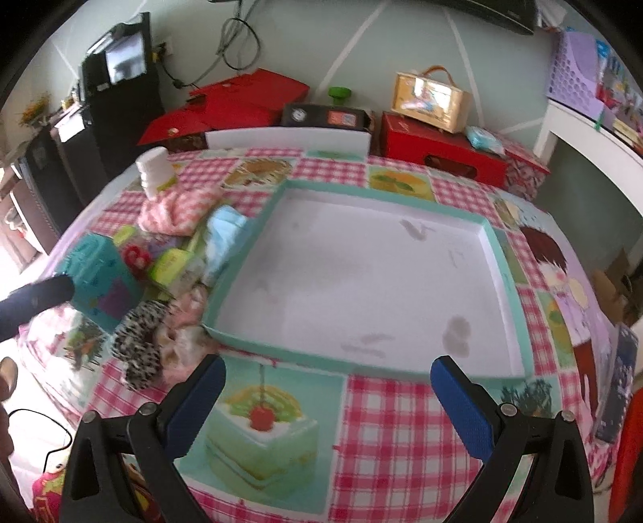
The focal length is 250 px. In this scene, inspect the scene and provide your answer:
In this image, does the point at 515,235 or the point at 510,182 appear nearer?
the point at 515,235

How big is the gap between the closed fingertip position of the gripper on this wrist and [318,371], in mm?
71

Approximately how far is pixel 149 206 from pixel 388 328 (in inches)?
14.16

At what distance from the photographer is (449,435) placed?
0.153 m

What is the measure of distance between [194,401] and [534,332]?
0.321 m

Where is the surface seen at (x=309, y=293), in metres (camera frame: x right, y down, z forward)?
(-0.016, 0.009, 0.235)

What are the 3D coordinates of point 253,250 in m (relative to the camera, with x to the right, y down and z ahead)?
(-0.078, -0.036, 0.255)

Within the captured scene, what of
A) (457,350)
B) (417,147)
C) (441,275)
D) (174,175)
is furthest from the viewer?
(417,147)

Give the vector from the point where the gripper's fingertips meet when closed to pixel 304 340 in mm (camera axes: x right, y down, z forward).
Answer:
(-19, 11, 76)

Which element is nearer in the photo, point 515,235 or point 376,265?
point 376,265

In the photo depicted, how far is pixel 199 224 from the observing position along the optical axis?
27.2 cm

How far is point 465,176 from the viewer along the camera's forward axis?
499 millimetres

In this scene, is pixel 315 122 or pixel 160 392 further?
pixel 315 122

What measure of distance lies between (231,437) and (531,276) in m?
0.402

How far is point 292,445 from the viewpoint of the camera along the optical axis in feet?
0.495

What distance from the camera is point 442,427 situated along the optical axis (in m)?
0.158

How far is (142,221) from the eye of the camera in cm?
27.3

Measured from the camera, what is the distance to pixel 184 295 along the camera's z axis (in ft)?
0.668

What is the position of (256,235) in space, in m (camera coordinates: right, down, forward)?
(-0.076, -0.053, 0.259)

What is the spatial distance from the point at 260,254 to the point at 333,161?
10.27 inches

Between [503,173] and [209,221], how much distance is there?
0.667m

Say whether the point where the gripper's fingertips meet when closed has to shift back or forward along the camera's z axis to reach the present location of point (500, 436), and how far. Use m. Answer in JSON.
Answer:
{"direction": "back", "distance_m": 0.080}

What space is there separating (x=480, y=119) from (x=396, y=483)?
36.65 inches

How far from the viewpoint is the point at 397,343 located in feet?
0.668

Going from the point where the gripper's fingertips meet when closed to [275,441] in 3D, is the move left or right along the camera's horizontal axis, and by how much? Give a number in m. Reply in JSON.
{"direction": "left", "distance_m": 0.038}

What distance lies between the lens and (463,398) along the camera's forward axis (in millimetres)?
72

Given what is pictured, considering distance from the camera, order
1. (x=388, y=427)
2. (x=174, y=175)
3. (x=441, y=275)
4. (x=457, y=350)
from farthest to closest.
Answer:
(x=174, y=175)
(x=441, y=275)
(x=457, y=350)
(x=388, y=427)
